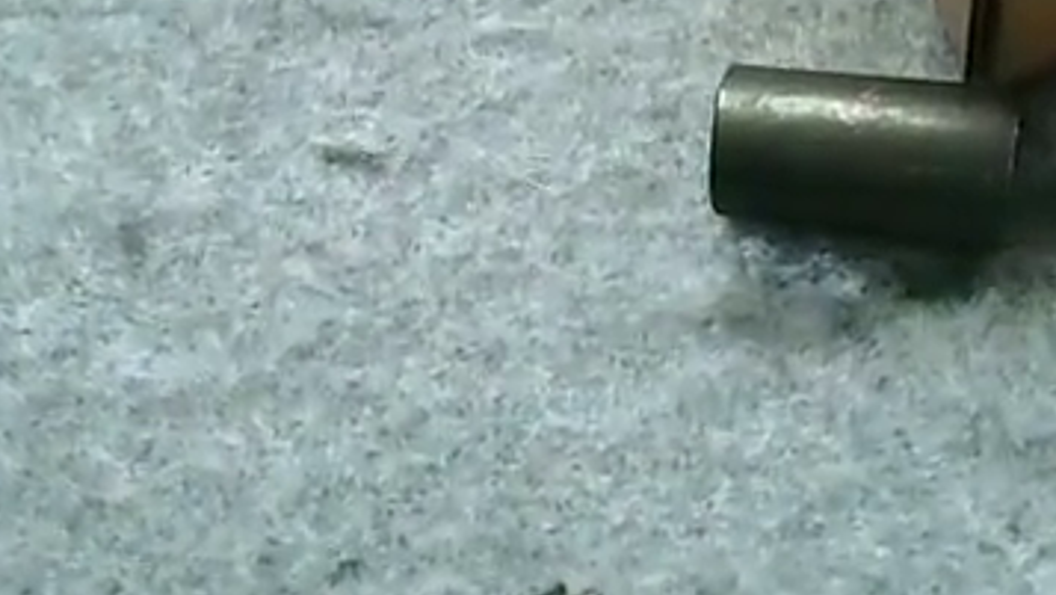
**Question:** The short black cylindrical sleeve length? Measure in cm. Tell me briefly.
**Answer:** My estimate is 3 centimetres.

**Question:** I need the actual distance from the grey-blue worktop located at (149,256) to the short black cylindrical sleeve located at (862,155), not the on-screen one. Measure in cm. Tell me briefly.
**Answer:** roughly 10 centimetres

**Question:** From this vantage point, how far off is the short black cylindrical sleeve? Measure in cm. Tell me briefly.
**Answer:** 15 centimetres from the camera.

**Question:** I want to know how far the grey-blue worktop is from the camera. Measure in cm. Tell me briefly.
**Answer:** Close to 18 centimetres.

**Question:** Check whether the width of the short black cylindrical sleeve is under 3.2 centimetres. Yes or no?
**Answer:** Yes.

